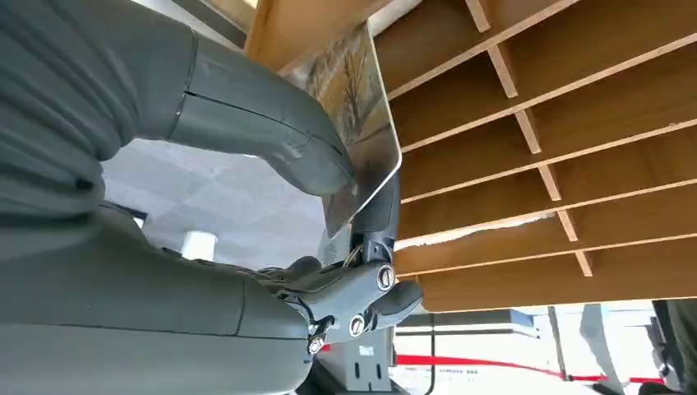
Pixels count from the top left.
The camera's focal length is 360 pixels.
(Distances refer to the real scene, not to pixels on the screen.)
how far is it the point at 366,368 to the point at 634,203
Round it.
1.2 meters
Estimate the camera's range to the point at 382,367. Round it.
1.2 meters
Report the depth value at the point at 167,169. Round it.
1.9 meters
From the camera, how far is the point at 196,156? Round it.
1.8 meters
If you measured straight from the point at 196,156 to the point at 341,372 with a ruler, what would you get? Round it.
1.3 meters
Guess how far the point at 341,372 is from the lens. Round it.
1.2 meters
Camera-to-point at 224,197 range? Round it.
2.2 meters
